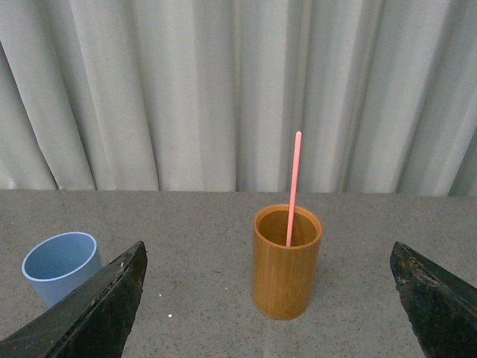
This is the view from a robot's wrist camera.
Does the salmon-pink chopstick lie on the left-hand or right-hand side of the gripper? Horizontally, the salmon-pink chopstick is offset from the gripper to the right.
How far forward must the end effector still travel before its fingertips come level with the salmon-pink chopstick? The approach-axis offset between the TCP and the salmon-pink chopstick is 11.0in.
